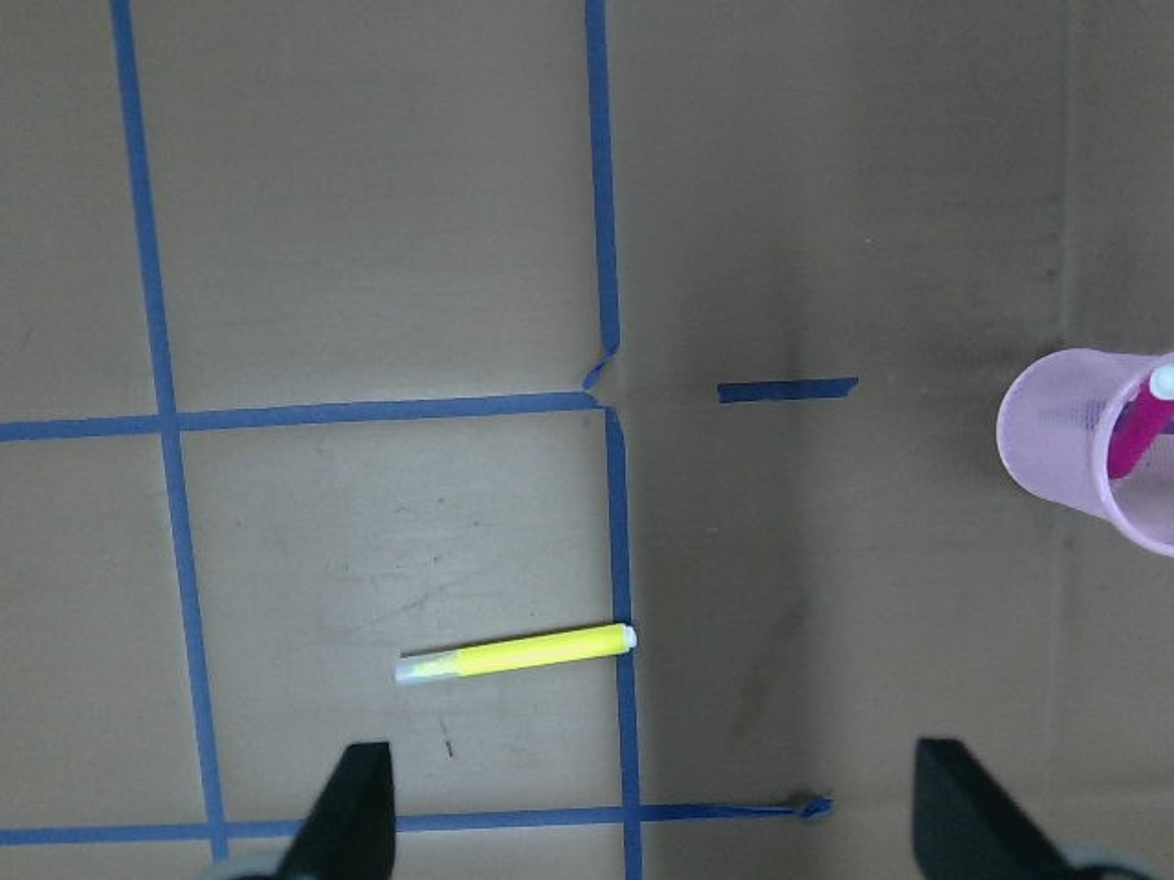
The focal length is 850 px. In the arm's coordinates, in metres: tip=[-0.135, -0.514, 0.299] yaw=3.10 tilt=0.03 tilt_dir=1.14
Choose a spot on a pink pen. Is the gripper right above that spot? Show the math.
Pink pen: pixel (1130, 448)
Spot straight below the gripper: (622, 472)
Gap right in the picture ≈ 0.232 m
Gap up in the picture ≈ 0.022 m
Picture right, in the arm's axes = (cos(yaw), sin(yaw)) = (cos(3.10), sin(3.10)) = (-0.999, 0.042)
Picture up, in the arm's axes = (-sin(yaw), cos(yaw)) = (-0.042, -0.999)
Move = gap right × picture right + gap up × picture up = 0.232 × (-0.999, 0.042) + 0.022 × (-0.042, -0.999) = (-0.233, -0.012) m
Goal = tip + move = (-0.135, -0.514) + (-0.233, -0.012) = (-0.368, -0.526) m
Length of the move = √((-0.233)² + (-0.012)²) = 0.233 m
Lined up (within 0.02 m)? 0.233 ≥ 0.02, so no
